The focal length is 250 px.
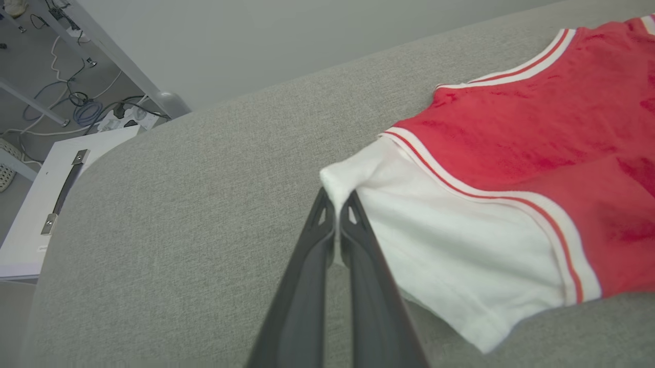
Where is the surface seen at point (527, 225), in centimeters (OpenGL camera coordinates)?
(9.2, -2.3, -11.1)

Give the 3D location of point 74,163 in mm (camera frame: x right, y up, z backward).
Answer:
(-560, 27, -532)

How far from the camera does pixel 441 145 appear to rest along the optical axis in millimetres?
173

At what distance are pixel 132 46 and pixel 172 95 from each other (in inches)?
4.20

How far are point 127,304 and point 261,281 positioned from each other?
0.346ft

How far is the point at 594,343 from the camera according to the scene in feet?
0.400

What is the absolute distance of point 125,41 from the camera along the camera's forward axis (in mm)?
389

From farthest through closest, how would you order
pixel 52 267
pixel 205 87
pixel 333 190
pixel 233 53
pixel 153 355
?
pixel 205 87 → pixel 233 53 → pixel 52 267 → pixel 153 355 → pixel 333 190

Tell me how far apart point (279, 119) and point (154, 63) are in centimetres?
35.4

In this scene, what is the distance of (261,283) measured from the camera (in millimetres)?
164

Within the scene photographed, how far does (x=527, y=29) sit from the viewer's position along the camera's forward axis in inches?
10.26

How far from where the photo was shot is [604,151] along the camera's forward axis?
0.518 ft

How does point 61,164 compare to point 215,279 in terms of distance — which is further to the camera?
point 61,164

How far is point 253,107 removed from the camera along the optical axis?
0.868ft

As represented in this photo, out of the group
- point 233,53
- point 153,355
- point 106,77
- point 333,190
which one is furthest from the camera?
point 106,77

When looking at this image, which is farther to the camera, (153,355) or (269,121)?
(269,121)

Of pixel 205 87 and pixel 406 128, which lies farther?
pixel 205 87

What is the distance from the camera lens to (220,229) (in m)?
0.189

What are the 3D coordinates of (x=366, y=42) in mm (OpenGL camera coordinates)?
(78, 264, -490)

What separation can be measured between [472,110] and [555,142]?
2.33 inches

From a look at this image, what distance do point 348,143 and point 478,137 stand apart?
3.76 inches

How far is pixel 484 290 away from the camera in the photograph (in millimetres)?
109

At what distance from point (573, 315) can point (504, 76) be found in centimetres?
18.4
